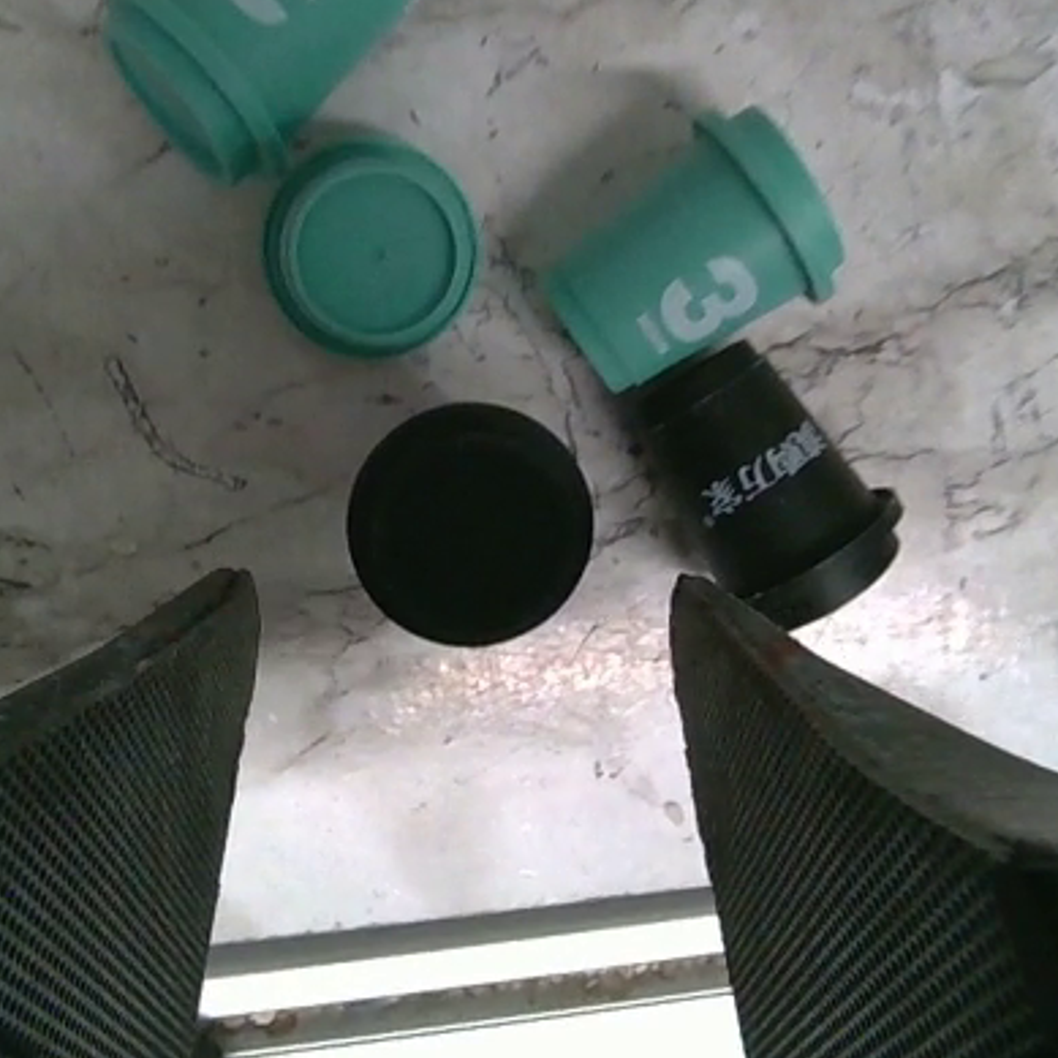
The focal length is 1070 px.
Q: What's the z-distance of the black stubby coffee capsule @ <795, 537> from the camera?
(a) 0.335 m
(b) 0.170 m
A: b
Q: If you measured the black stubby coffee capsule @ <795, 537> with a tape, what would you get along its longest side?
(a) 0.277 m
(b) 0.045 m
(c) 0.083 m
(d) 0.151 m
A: b
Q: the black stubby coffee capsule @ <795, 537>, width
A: 0.026 m.
